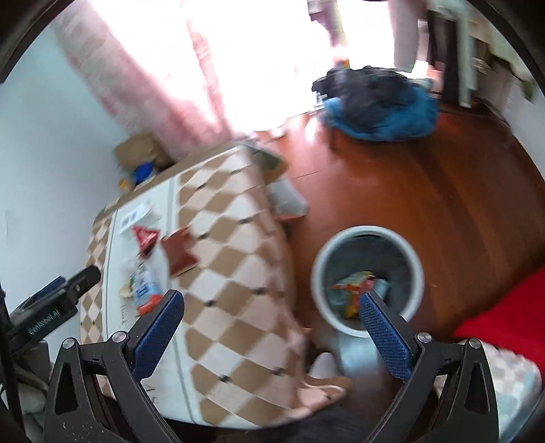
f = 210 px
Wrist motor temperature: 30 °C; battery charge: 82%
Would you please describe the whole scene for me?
A black two-jawed gripper is held over a room with a reddish wooden floor. On the left is a table with a brown-and-white checkered cover and several small packets on it, and a white bin stands on the floor beside it. Pink patterned curtains hang by a bright window, and a pile of dark and blue fabric sits near the back.
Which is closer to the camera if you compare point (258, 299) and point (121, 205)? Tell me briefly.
Going with point (258, 299).
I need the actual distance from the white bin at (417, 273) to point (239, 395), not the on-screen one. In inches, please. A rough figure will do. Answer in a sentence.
It's about 16in.
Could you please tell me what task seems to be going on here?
Clearing litter off a table
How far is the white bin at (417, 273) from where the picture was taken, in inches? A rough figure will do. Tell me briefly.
About 15in.
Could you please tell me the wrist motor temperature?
The wrist motor temperature is 30 °C.
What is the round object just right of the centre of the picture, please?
It is a white bin with some colourful wrappers inside.
